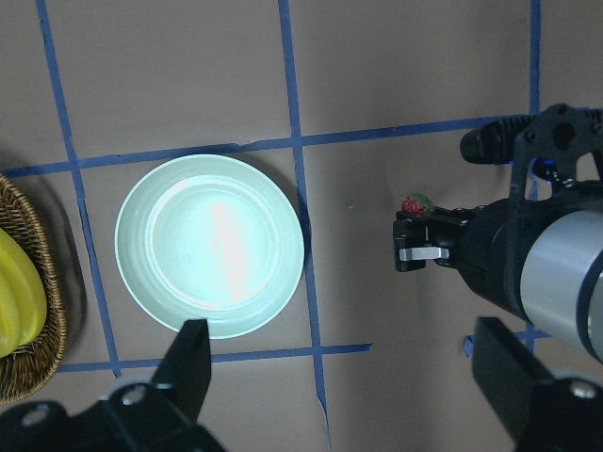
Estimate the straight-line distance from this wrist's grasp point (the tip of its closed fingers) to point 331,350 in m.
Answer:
0.357

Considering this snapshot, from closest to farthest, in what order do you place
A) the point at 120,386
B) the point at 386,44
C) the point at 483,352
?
the point at 483,352 → the point at 386,44 → the point at 120,386

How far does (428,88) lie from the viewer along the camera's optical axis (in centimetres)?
43.1

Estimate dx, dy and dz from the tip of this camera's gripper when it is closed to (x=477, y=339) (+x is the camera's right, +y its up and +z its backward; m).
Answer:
(0.043, 0.001, 0.017)

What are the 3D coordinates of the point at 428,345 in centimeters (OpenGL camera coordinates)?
(13.4, -13.6, -49.5)

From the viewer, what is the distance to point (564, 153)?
9.77 inches

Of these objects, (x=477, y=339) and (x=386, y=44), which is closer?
(x=477, y=339)

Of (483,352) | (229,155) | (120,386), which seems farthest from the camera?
(120,386)

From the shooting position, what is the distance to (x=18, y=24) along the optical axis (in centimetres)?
42.9

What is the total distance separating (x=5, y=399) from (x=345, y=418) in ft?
1.265

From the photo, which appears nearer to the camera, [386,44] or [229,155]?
[386,44]

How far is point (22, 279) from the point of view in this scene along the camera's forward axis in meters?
0.442

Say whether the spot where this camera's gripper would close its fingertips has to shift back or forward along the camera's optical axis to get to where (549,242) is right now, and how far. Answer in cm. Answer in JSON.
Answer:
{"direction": "forward", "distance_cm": 6.9}

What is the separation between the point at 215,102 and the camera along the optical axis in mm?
440

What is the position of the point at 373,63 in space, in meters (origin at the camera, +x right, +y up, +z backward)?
(0.063, 0.156, -0.427)

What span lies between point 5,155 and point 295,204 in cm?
30.8

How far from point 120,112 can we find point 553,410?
1.490 ft

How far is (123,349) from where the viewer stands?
50.8 centimetres

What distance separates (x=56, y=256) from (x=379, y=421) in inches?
16.25

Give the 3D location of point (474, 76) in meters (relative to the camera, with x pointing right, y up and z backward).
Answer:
(0.161, 0.143, -0.428)

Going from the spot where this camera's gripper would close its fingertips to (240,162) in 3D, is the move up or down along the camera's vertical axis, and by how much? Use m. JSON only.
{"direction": "up", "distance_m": 0.099}

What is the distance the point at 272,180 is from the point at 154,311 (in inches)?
7.44

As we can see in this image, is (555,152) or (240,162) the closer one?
(555,152)

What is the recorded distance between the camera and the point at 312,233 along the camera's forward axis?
1.536 ft

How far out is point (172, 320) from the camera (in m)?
0.475

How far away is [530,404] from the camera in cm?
10.7

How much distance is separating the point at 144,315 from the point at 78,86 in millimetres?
253
